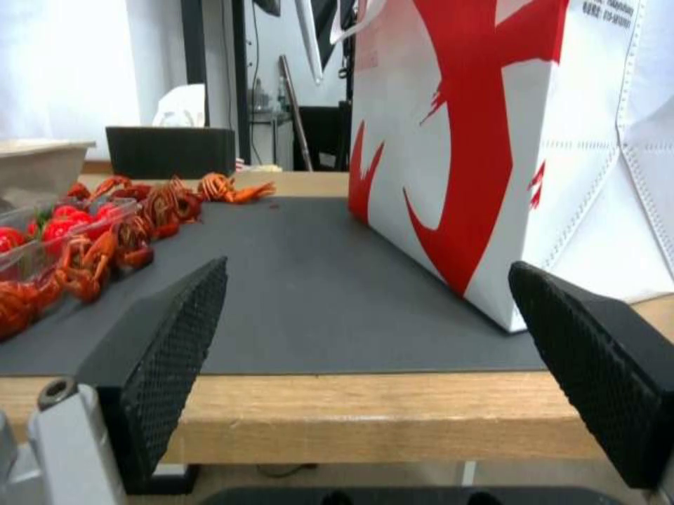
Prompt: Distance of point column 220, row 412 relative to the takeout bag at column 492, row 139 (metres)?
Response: That's roughly 0.212 m.

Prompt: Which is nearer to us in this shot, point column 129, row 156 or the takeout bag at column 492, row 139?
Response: Should be the takeout bag at column 492, row 139.

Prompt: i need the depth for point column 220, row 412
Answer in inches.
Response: Close to 6.9 in.

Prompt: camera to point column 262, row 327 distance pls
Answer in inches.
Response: About 9.4 in from the camera.

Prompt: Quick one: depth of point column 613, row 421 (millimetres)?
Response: Its depth is about 78 mm.

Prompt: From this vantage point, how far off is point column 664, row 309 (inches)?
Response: Approximately 10.5 in.

